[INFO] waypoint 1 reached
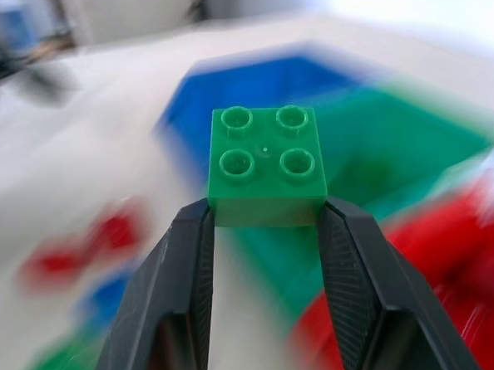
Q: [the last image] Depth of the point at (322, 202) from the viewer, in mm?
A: 90
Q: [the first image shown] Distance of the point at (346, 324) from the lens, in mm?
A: 70
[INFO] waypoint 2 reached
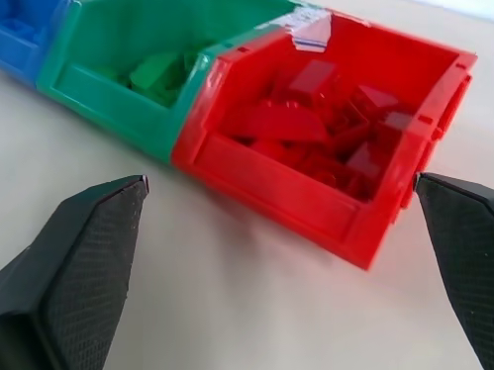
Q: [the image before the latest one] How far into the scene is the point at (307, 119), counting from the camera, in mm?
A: 99
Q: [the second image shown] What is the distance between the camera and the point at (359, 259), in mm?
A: 183
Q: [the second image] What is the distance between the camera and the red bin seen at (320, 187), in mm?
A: 192
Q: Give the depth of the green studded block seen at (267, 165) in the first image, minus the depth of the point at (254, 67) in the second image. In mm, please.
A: -145
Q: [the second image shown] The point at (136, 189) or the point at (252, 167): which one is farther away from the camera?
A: point at (252, 167)
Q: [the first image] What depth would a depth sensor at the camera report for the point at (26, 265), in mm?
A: 236
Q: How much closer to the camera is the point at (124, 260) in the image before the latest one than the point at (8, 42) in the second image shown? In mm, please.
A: 41
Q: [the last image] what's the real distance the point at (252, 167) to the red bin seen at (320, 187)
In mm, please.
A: 37
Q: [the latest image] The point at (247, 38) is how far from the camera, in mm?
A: 245
